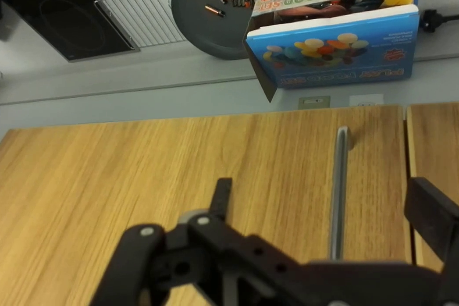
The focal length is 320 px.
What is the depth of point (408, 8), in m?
0.503
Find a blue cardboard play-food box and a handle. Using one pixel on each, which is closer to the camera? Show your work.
Blue cardboard play-food box: pixel (353, 48), depth ≈ 58.0 cm
Handle: pixel (343, 140), depth ≈ 22.9 cm
Depths: 22.9 < 58.0
Closer to the camera: handle
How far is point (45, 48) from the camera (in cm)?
103.9
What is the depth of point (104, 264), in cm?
25.8
